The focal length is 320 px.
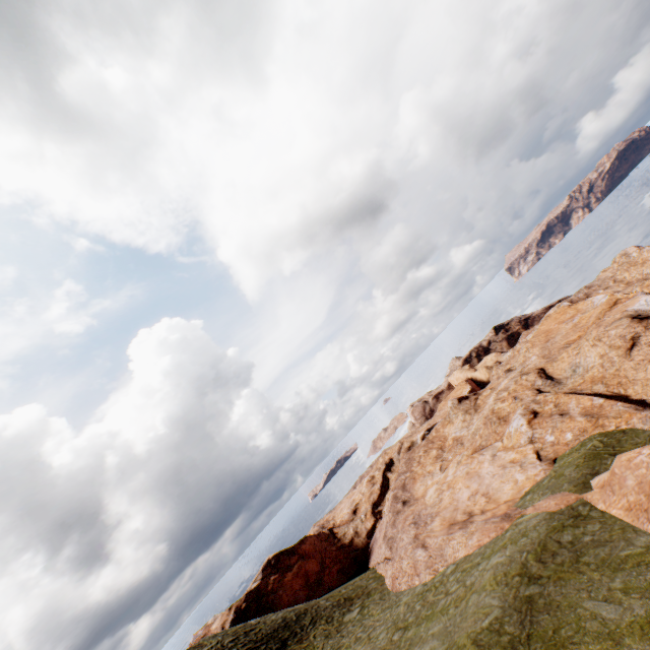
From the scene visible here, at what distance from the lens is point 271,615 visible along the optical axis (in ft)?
97.1

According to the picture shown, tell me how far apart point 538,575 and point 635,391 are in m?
17.9

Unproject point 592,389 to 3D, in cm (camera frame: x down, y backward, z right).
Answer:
(519, -2616, 2154)

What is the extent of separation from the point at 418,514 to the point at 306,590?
19.0 meters

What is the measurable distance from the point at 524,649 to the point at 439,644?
4276mm

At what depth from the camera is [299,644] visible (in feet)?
77.2

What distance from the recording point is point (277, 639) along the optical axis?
2456 centimetres

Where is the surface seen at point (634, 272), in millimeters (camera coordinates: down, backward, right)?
(-7961, -49469, 47073)

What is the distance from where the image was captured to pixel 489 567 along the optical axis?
15531 millimetres

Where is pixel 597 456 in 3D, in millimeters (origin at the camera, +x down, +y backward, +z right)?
(7525, -18594, 15601)

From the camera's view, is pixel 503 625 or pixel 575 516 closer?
pixel 503 625

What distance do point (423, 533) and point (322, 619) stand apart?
1031 cm

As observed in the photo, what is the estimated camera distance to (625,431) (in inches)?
778

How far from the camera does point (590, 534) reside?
13.1 metres

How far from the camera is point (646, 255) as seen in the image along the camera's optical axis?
160 feet

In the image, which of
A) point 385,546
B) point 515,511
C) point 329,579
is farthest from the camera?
point 329,579

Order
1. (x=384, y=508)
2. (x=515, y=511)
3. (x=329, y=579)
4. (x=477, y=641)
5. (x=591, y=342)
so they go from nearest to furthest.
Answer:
(x=477, y=641) < (x=515, y=511) < (x=591, y=342) < (x=329, y=579) < (x=384, y=508)

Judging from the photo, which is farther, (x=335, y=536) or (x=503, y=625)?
(x=335, y=536)

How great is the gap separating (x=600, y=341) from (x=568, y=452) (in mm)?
10846

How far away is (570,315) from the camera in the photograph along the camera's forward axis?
40562 mm

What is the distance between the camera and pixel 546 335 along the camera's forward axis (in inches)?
1613

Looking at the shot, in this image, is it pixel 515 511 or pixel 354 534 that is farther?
pixel 354 534

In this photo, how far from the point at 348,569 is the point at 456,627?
35102mm
